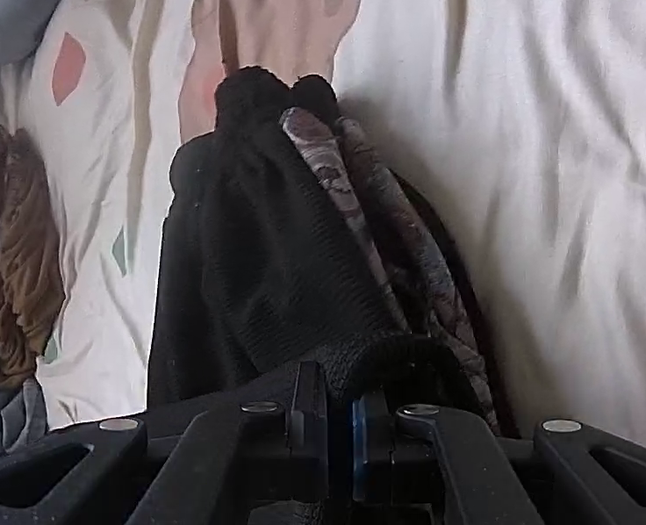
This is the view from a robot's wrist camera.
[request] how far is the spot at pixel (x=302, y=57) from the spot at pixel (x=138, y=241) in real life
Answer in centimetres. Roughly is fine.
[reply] 23 cm
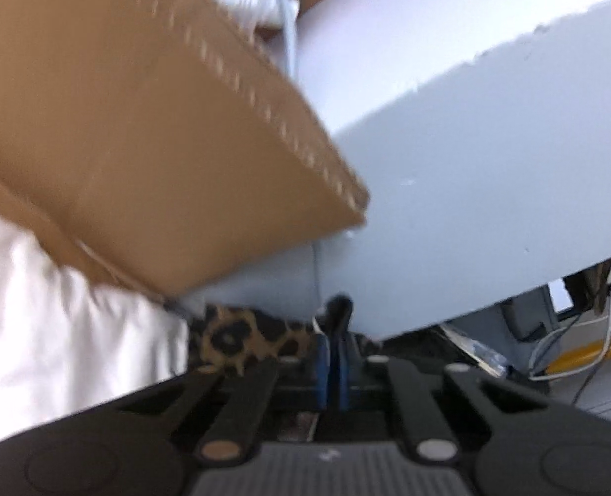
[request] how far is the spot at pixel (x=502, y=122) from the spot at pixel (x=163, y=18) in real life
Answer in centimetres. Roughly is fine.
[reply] 17 cm
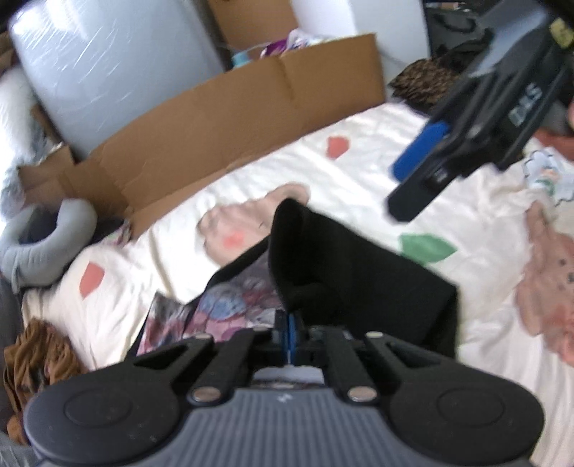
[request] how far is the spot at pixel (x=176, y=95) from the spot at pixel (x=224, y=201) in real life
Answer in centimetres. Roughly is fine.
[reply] 31 cm
